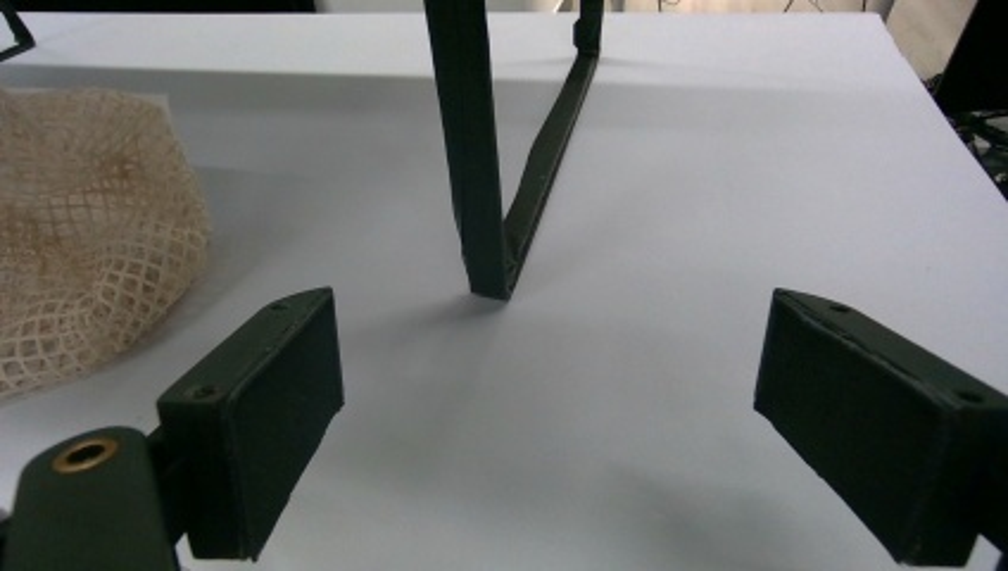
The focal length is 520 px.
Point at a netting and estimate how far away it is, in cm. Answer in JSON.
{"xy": [103, 208], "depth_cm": 17.2}
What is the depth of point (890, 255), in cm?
17.2
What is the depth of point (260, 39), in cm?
37.3
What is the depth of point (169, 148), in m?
0.179
